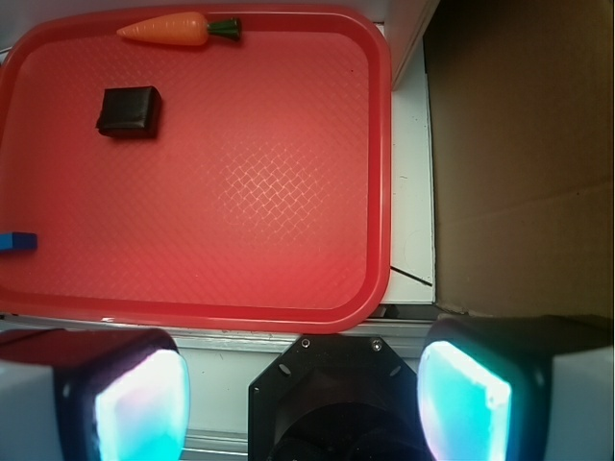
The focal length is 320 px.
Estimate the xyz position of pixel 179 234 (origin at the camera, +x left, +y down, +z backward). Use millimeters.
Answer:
(106, 0, -297)

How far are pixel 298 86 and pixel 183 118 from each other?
11.7cm

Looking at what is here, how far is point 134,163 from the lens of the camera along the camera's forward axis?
304 mm

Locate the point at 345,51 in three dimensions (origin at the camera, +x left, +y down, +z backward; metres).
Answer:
(-0.053, -0.184, -0.309)

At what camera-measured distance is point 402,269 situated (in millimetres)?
298

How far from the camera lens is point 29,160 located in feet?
1.01

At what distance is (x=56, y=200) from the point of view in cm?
30.2

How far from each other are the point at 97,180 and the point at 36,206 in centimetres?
7.2

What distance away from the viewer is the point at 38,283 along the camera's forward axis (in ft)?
0.97

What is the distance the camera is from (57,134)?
30.8 cm

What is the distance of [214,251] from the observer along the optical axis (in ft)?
0.97

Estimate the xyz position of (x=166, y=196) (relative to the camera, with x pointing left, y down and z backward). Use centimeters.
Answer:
(12.0, -3.7, -30.0)

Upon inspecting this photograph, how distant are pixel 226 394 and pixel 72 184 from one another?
0.833 feet

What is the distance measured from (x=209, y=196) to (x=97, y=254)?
4.79 inches

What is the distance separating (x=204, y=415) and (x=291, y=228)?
0.20m

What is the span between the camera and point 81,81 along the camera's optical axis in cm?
31.3

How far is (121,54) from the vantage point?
1.030 ft

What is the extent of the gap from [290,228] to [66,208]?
0.730ft
